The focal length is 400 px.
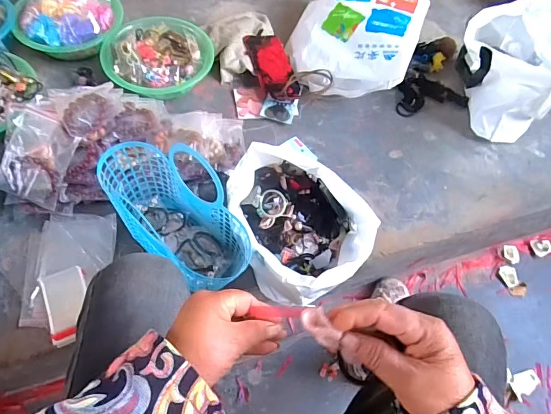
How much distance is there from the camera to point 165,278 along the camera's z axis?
497 mm

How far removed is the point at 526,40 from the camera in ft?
3.26

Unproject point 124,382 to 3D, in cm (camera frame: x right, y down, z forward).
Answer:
(-10.7, 12.4, 28.5)

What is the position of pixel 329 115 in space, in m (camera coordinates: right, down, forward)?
(0.130, -0.219, 0.964)

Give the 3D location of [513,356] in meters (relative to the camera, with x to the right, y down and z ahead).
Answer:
(0.546, 0.342, 0.924)

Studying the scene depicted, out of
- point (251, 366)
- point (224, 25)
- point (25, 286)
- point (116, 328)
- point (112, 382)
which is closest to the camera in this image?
point (112, 382)

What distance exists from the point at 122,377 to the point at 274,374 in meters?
0.60

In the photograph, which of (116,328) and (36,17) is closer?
(116,328)

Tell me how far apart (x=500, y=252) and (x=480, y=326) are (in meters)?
0.70

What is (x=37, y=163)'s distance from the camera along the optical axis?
714mm

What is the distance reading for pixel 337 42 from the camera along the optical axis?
954mm

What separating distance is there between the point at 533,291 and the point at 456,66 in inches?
23.41

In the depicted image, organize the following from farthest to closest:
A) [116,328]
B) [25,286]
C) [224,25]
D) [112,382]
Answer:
[224,25] > [25,286] > [116,328] > [112,382]

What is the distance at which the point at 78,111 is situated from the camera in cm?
73.3

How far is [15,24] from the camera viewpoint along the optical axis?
0.90 meters

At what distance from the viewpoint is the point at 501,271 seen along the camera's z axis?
1011mm

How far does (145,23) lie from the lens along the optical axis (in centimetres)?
94.6

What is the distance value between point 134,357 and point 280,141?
0.67 m

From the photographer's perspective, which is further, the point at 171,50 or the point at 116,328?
the point at 171,50

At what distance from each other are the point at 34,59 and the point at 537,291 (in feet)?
4.33

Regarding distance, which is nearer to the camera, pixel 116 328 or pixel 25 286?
pixel 116 328

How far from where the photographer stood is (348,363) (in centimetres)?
31.8

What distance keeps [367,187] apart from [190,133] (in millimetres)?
383
